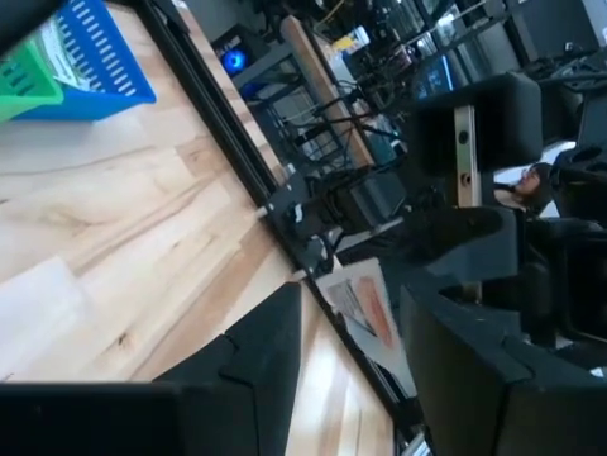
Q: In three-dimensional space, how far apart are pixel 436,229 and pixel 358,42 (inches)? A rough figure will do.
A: 98
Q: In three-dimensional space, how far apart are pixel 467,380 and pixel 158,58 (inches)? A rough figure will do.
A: 22
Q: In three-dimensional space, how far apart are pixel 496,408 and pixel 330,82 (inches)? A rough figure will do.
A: 71
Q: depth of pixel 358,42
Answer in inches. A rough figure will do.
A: 95
